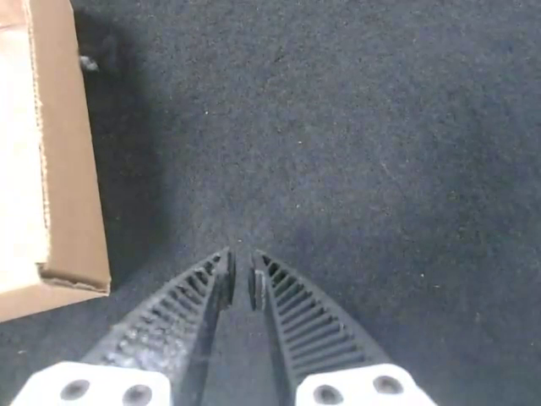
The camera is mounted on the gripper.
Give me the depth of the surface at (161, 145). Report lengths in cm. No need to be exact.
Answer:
About 17 cm.
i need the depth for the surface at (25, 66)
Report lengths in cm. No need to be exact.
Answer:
About 18 cm.
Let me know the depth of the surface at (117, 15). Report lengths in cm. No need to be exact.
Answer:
About 19 cm.
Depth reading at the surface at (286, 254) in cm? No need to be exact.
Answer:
About 16 cm.
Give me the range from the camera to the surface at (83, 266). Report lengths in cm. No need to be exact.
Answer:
About 13 cm.
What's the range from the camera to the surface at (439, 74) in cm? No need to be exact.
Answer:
About 18 cm.
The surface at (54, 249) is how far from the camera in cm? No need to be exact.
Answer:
About 11 cm.
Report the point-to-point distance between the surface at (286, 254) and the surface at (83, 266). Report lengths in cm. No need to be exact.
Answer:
About 8 cm.
